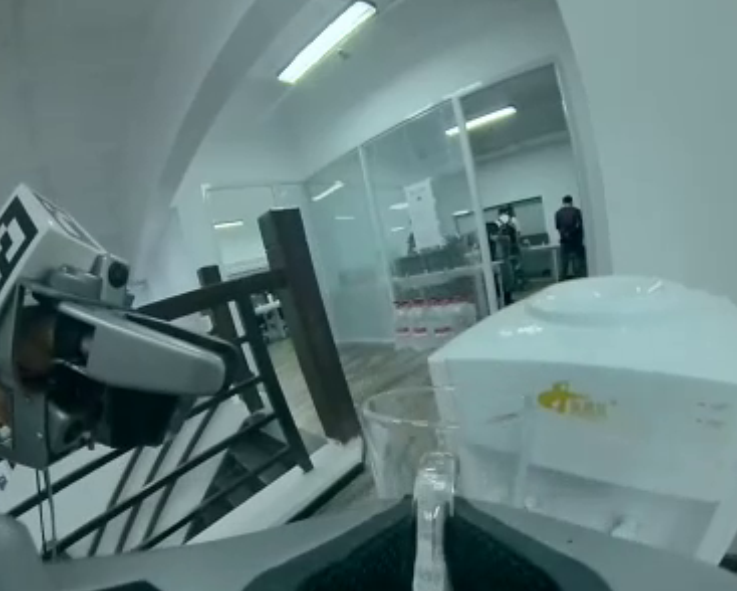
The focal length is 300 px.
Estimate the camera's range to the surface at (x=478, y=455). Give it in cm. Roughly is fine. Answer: 26cm or so.
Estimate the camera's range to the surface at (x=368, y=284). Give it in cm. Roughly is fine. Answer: 382cm or so.
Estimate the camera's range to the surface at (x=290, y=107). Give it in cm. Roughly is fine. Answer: 349cm or so.
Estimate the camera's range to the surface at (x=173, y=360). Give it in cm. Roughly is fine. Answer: 15cm or so.
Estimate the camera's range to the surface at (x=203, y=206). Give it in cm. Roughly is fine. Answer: 341cm or so.
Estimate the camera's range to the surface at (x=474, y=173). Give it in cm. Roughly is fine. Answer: 261cm or so.
